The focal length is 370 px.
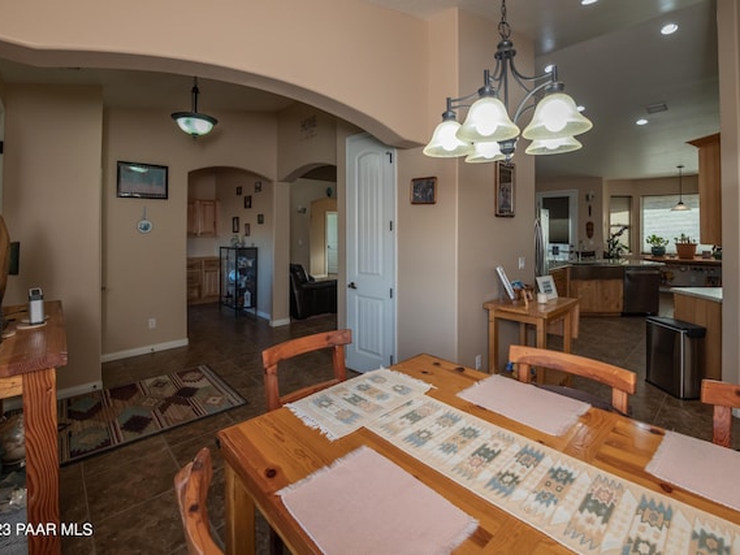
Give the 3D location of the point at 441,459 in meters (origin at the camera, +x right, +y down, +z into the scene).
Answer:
(0.20, 0.50, 1.01)

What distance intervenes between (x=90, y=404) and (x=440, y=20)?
4353 mm

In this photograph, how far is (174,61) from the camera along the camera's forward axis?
1.97m

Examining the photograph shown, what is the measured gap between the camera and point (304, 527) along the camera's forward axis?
2.57ft

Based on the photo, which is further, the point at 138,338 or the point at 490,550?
the point at 138,338

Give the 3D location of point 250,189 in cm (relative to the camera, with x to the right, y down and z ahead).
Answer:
(-220, -163, 684)

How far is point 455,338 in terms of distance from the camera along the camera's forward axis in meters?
2.98

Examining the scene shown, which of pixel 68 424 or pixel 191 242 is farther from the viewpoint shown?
pixel 191 242

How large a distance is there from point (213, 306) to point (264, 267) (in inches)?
78.8

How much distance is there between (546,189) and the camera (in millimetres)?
9624

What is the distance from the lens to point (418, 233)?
321cm

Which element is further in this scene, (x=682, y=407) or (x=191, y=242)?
(x=191, y=242)

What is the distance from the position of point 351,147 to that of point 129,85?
7.46 feet

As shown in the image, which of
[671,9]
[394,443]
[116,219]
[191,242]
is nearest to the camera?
[394,443]

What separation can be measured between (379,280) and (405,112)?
4.94 feet

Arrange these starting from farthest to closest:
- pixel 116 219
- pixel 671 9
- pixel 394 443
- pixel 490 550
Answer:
pixel 116 219 → pixel 671 9 → pixel 394 443 → pixel 490 550

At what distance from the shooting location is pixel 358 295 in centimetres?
382

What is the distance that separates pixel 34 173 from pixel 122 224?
1.26m

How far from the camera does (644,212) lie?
368 inches

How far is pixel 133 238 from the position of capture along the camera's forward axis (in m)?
4.45

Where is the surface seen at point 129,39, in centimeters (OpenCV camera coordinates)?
(-116, -115, 181)

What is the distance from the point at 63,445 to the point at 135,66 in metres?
2.47

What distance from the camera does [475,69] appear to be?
10.0 ft
